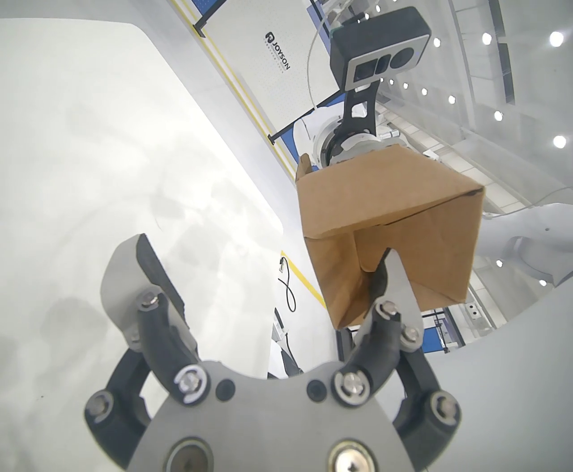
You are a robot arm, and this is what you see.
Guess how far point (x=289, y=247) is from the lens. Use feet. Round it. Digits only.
7
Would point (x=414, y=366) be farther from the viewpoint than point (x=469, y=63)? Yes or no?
no
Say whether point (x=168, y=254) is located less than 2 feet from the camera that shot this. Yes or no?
yes
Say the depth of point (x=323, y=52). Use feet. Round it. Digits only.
7
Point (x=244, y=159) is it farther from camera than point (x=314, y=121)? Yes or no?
yes
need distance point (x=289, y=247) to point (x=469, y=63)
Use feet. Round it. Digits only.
17
